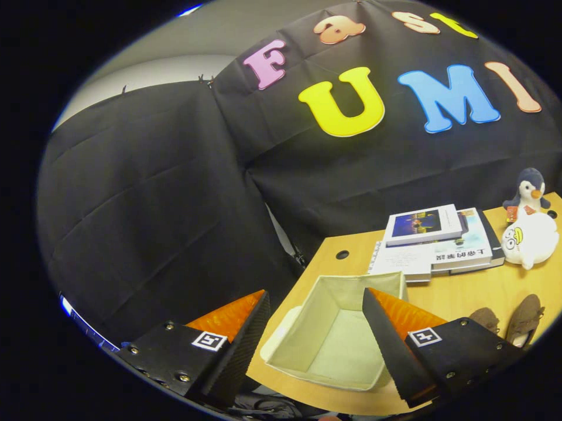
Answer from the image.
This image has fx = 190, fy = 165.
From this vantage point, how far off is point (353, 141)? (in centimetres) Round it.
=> about 68 cm
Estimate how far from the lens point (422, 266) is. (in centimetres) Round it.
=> about 34 cm
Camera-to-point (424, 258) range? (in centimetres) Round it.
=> about 36 cm
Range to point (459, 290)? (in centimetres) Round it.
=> about 26 cm
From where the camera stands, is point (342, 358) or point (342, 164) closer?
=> point (342, 358)
